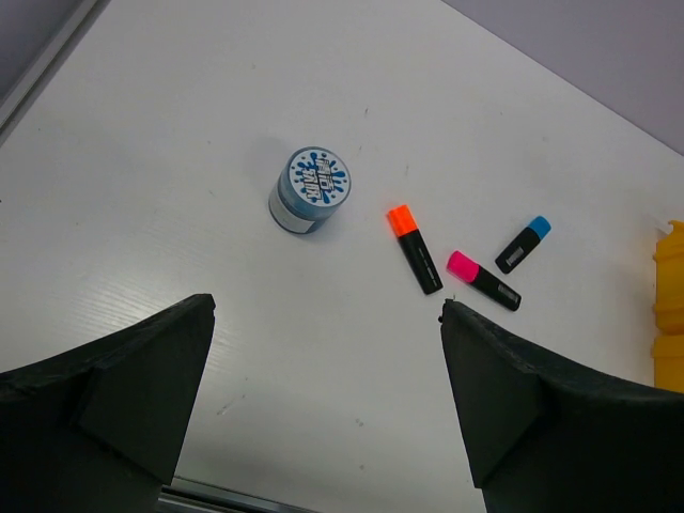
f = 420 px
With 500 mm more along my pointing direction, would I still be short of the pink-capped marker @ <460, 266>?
nope
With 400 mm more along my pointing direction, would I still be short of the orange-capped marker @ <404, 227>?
nope
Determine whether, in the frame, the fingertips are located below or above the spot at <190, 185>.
below
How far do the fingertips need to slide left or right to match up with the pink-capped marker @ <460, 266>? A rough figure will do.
right: 14 cm
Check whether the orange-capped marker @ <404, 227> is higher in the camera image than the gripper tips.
yep
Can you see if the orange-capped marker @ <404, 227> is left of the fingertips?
nope
